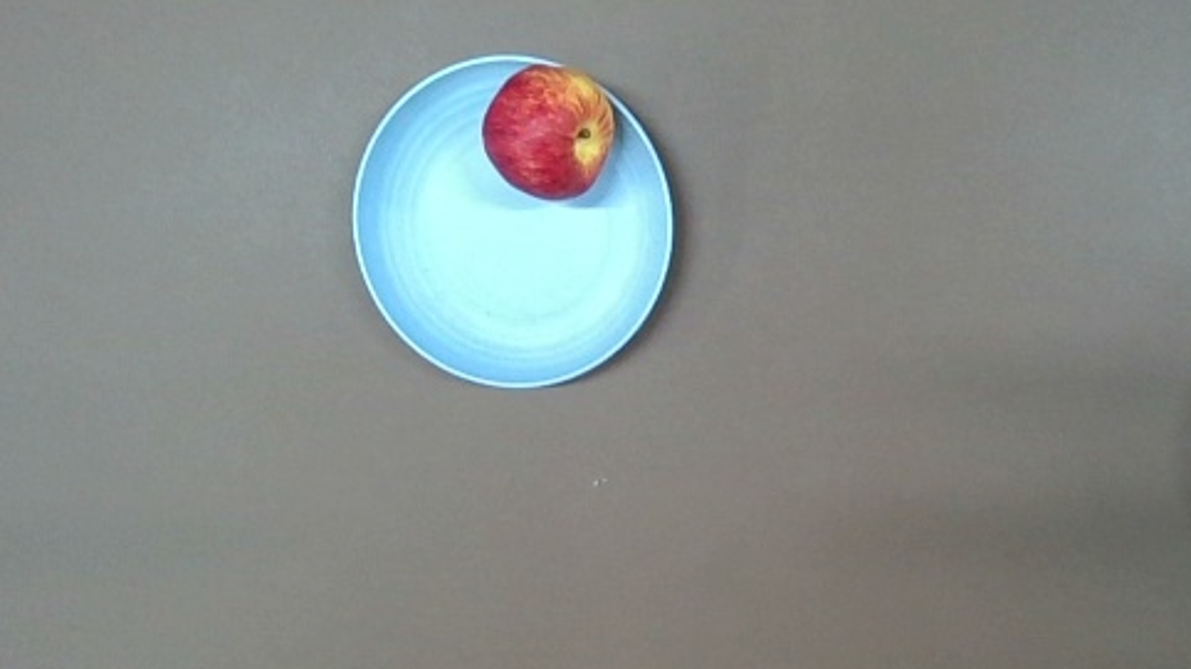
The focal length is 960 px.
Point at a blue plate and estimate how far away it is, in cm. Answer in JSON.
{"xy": [507, 287], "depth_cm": 61.3}
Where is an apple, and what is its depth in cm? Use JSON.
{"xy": [552, 117], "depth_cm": 52.9}
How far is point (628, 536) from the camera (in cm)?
65.0
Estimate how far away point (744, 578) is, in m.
0.653
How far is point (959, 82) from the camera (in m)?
0.577
